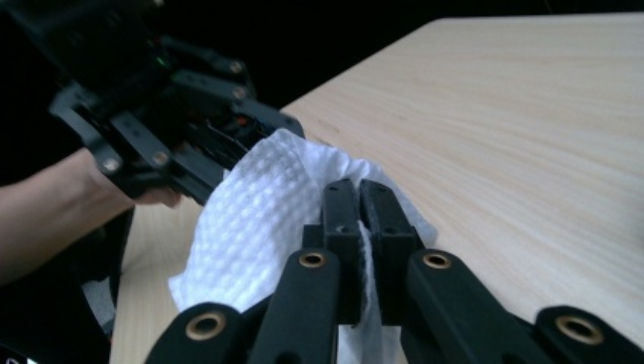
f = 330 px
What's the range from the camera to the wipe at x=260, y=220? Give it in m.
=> 0.094 m
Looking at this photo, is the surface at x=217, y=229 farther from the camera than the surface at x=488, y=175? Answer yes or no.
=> No
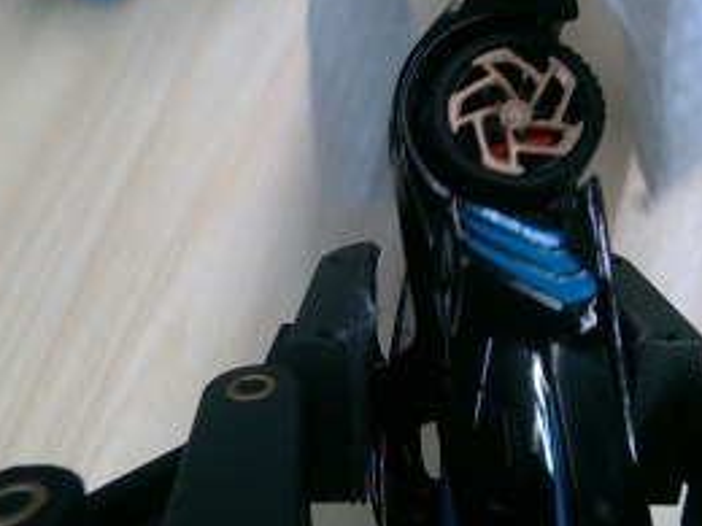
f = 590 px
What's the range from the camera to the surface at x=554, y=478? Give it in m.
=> 0.068 m
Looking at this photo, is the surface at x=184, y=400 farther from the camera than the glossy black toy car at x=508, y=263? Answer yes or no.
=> Yes
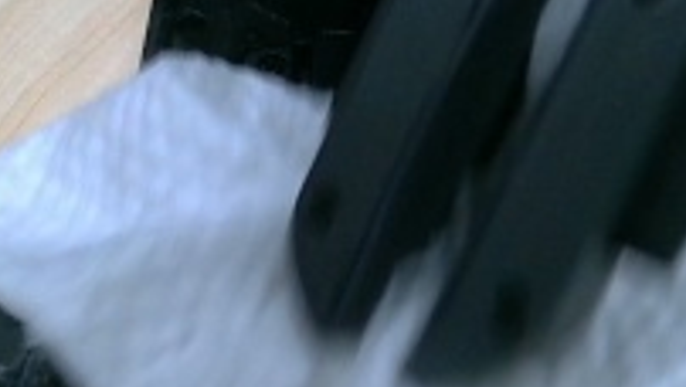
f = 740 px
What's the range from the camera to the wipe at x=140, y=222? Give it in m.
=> 0.073 m
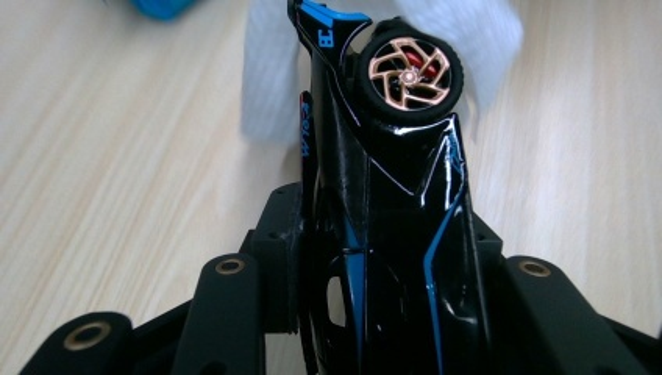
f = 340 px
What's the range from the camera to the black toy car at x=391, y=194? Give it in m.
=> 0.072 m
